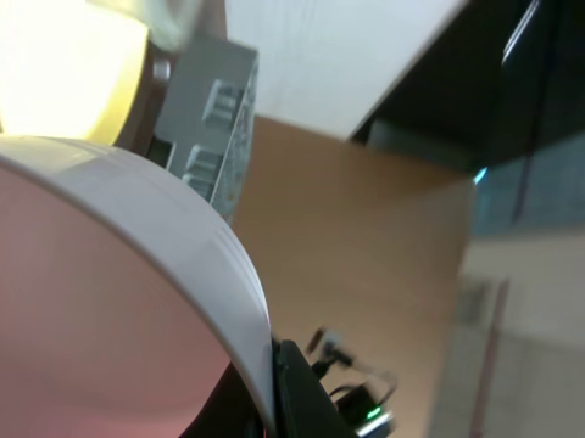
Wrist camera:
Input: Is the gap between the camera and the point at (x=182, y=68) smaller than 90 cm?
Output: Yes
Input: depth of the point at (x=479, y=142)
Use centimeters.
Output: 130.2 cm
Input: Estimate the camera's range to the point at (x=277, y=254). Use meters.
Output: 1.113 m
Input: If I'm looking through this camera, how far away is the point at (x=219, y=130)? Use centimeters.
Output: 51.3 cm
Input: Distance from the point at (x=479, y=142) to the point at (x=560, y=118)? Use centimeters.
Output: 87.7 cm
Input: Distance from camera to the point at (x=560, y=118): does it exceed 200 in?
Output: No
